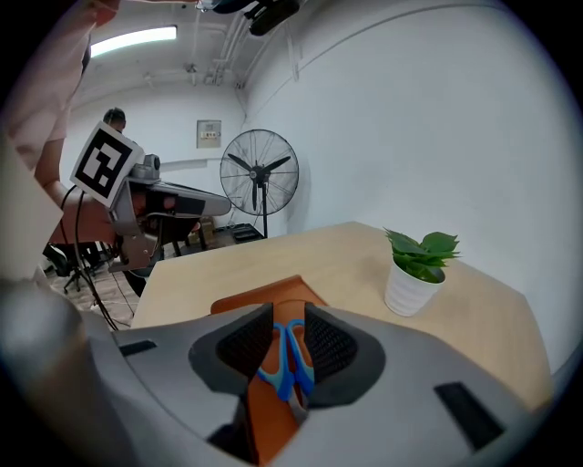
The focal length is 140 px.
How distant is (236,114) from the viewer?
6.400 ft

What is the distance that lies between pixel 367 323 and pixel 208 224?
8.737 feet

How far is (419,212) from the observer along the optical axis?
49.3 centimetres

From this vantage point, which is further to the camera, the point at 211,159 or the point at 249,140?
the point at 211,159

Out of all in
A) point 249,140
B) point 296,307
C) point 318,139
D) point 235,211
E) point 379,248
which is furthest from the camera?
point 235,211

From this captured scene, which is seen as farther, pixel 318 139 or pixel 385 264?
pixel 318 139

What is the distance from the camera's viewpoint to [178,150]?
1.711 metres

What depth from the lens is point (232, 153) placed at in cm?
105.6

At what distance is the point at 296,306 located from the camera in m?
0.167

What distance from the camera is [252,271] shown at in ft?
1.121

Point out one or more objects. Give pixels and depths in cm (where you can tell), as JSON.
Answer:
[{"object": "white pot", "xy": [418, 265], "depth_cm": 16.9}, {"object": "scissors", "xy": [289, 358]}, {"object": "container", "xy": [260, 296], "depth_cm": 17.3}]

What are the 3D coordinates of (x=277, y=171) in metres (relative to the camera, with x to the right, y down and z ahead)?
(-0.123, -0.551, 1.102)

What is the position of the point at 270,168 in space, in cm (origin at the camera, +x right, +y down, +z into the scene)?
(-18.0, -55.7, 106.1)

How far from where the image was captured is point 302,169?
1121 millimetres

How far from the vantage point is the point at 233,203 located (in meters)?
1.248

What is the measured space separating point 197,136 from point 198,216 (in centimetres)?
277.1

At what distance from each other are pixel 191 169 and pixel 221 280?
103.18 inches

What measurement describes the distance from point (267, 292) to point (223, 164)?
131.7cm
